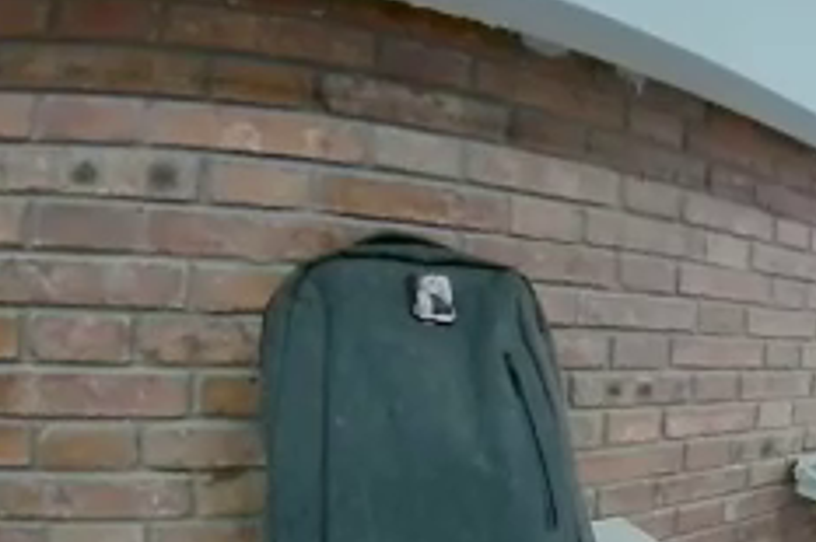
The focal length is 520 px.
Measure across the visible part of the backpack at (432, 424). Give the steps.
True size ≈ 26.3 cm
Edges: (265, 441), (565, 411)
Size in pixels = √((565 - 265)² + (441 - 411)²) = 301 px
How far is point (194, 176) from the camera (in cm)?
50.7
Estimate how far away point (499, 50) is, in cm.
62.8
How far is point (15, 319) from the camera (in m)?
0.44
